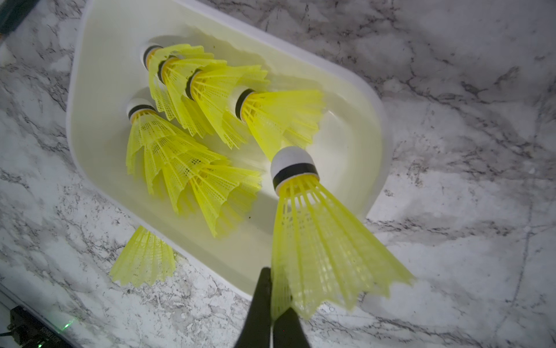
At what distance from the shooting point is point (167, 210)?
17.9cm

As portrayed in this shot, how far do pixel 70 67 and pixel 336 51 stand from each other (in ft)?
1.056

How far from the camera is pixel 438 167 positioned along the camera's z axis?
0.520ft

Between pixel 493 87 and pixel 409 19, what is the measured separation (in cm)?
7.7

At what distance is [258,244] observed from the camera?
0.193 m

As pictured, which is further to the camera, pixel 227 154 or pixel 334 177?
pixel 227 154

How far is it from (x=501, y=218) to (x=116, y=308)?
468 millimetres

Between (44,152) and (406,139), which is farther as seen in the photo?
(44,152)

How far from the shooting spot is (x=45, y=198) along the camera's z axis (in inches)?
11.79

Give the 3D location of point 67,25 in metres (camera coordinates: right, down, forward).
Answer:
(-0.250, -0.164, 0.238)

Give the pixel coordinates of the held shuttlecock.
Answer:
(315,228)

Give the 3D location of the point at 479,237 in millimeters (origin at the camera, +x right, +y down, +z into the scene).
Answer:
(171, 53, 159)

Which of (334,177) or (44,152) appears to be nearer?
(334,177)

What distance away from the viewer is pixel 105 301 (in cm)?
29.9

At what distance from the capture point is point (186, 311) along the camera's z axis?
258 millimetres

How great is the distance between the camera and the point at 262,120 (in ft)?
0.492

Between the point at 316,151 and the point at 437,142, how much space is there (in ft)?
0.313

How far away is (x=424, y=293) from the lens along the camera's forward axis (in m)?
0.177
